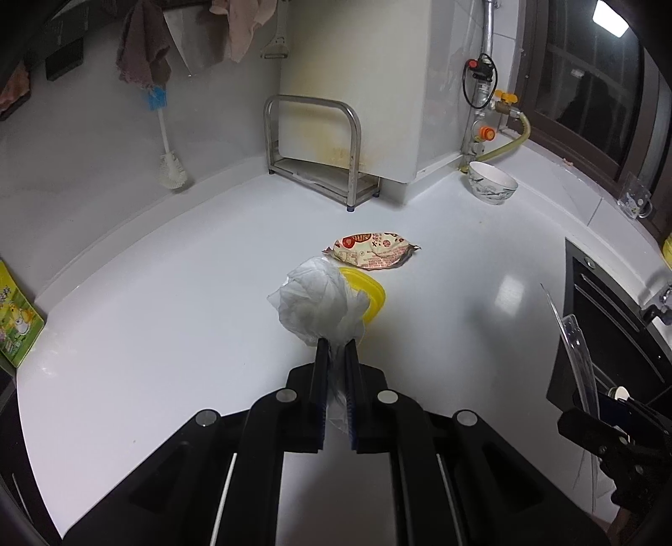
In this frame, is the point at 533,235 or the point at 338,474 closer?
the point at 338,474

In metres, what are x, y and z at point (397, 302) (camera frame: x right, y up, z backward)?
(0.067, -0.022, -0.277)

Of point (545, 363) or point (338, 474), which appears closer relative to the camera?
point (338, 474)

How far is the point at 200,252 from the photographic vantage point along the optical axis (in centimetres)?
31.6

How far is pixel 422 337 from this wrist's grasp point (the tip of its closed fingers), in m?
0.147

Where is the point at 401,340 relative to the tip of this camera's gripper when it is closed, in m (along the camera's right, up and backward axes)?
(0.065, -0.024, -0.115)

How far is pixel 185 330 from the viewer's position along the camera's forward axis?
0.236 meters

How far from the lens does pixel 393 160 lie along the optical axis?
0.300 m

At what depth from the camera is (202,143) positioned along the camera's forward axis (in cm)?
33.9

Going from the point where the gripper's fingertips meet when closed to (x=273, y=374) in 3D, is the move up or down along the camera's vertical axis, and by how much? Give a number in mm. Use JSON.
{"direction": "down", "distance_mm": 48}

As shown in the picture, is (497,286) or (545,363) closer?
(545,363)

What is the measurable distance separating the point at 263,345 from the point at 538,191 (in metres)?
0.664

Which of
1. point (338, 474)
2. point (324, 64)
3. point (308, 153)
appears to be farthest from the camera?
point (308, 153)

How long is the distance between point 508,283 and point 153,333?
1.492ft

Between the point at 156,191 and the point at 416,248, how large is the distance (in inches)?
15.84

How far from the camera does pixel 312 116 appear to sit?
0.337 meters

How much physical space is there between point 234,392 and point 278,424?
6.52 inches

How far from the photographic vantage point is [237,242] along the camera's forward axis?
330 mm

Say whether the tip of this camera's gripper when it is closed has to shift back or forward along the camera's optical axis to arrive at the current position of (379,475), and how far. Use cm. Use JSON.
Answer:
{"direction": "forward", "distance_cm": 3.0}

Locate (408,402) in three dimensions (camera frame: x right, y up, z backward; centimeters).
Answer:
(2.2, -3.7, -7.1)

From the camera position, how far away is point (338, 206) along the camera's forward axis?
39.4 cm

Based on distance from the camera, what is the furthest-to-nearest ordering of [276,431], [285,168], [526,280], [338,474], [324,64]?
[285,168] → [526,280] → [324,64] → [338,474] → [276,431]

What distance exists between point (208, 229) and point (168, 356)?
0.679ft

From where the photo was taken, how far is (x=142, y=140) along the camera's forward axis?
255 mm

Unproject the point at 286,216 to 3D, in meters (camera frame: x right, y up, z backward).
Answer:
(-0.074, 0.097, -0.371)

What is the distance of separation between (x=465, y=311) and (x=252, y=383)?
240 mm

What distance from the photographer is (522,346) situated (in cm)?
23.9
